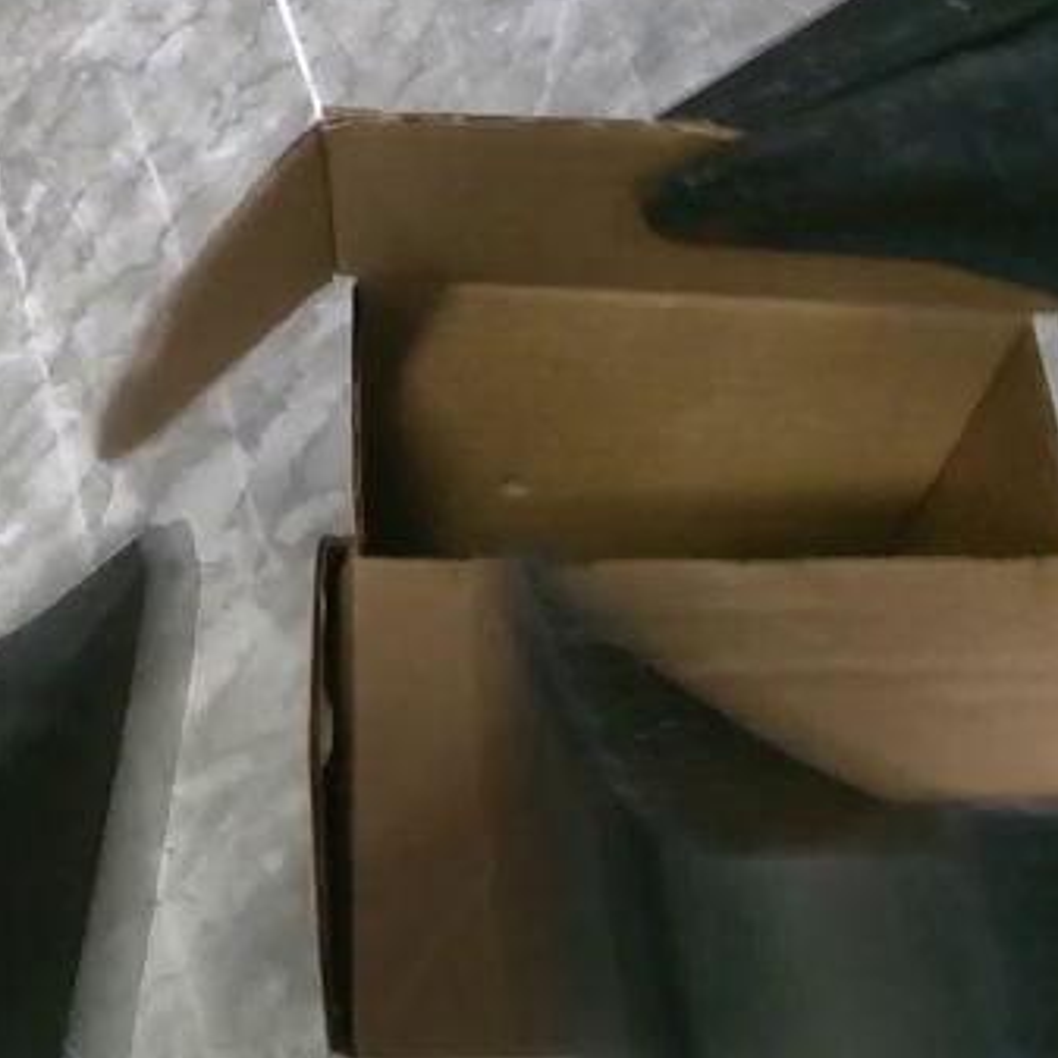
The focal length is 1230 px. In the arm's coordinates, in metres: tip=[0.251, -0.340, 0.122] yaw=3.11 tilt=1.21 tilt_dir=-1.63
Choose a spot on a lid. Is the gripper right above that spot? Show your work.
Lid: pixel (519, 202)
Spot straight below the gripper: (328, 572)
Error right in the image ≈ 0.020 m
Error up in the image ≈ 0.037 m
Image right, in the arm's axes = (cos(yaw), sin(yaw)) = (cos(3.11), sin(3.11)) = (-1.000, 0.032)
Image up, in the arm's axes = (-sin(yaw), cos(yaw)) = (-0.032, -1.000)
Move = error right × image right + error up × image up = 0.020 × (-1.000, 0.032) + 0.037 × (-0.032, -1.000) = (-0.021, -0.036) m
Target = tip + move = (0.251, -0.340) + (-0.021, -0.036) = (0.230, -0.376) m
Distance to move = √((-0.021)² + (-0.036)²) = 0.042 m
Lined up (within 0.02 m)? 0.042 ≥ 0.02, so no
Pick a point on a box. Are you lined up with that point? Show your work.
Box: pixel (792, 456)
Spot straight below the gripper: (328, 572)
Error right in the image ≈ 0.072 m
Error up in the image ≈ 0.025 m
Image right, in the arm's axes = (cos(yaw), sin(yaw)) = (cos(3.11), sin(3.11)) = (-1.000, 0.032)
Image up, in the arm's axes = (-sin(yaw), cos(yaw)) = (-0.032, -1.000)
Move = error right × image right + error up × image up = 0.072 × (-1.000, 0.032) + 0.025 × (-0.032, -1.000) = (-0.073, -0.023) m
Target = tip + move = (0.251, -0.340) + (-0.073, -0.023) = (0.178, -0.363) m
Distance to move = √((-0.073)² + (-0.023)²) = 0.077 m
Lined up (within 0.02 m)? 0.077 ≥ 0.02, so no
